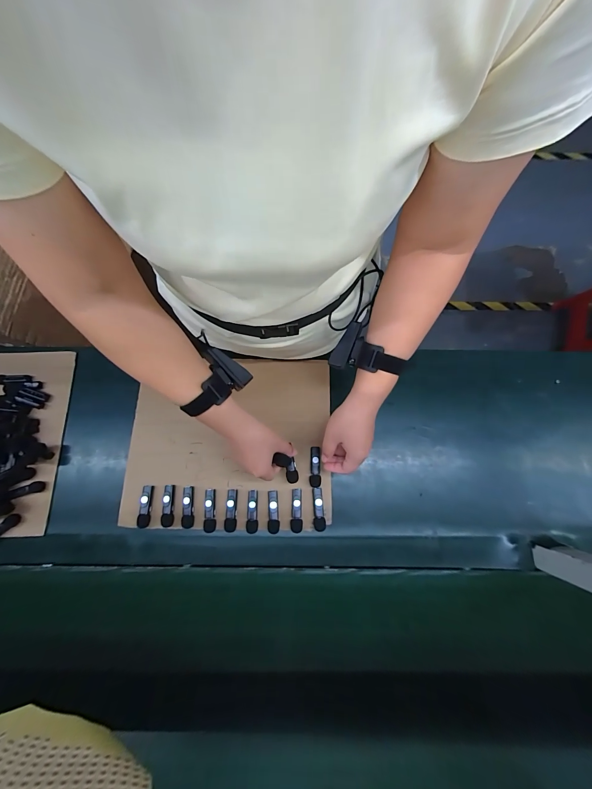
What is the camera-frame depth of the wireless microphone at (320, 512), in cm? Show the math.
Edge pixels: (318, 487), (320, 532)
Actual span parallel to the image plane ~ 7.3 cm
Apparent span = sqrt((320 - 318)**2 + (532 - 487)**2) = 45 px
Focal length ~ 300 px
Depth = focal length * actual span / apparent span = 300 * 7.3 / 45 = 48.7 cm
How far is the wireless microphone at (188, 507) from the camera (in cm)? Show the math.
Edge pixels: (187, 486), (187, 528)
Actual span parallel to the image plane ~ 6.9 cm
Apparent span = 528 - 486 = 42 px
Depth = focal length * actual span / apparent span = 300 * 6.9 / 42 = 49.3 cm
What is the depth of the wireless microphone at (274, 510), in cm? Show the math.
Edge pixels: (273, 490), (273, 534)
Actual span parallel to the image plane ~ 7.1 cm
Apparent span = 534 - 490 = 44 px
Depth = focal length * actual span / apparent span = 300 * 7.1 / 44 = 48.4 cm
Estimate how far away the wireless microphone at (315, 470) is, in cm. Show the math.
Edge pixels: (315, 446), (315, 488)
Actual span parallel to the image plane ~ 7.1 cm
Apparent span = 488 - 446 = 42 px
Depth = focal length * actual span / apparent span = 300 * 7.1 / 42 = 50.7 cm
